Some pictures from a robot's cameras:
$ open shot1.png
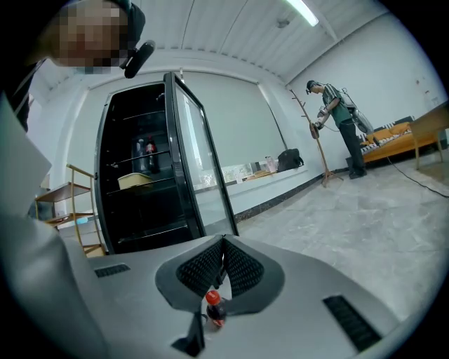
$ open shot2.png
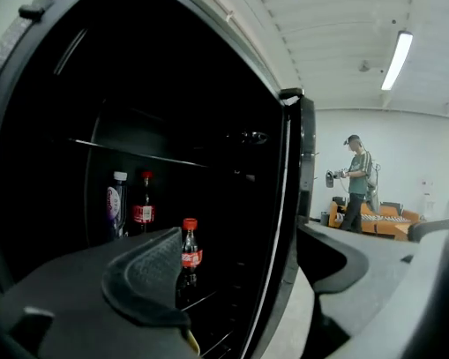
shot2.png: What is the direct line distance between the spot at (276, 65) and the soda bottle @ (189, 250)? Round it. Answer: 2.39m.
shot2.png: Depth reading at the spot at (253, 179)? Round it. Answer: 0.28m.
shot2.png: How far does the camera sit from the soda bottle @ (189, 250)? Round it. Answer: 0.26m.
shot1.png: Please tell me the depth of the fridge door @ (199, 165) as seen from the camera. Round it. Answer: 0.53m.
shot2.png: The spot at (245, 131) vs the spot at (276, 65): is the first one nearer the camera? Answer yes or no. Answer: Yes.
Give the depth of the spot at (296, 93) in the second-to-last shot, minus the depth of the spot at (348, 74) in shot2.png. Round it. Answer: 0.73m.
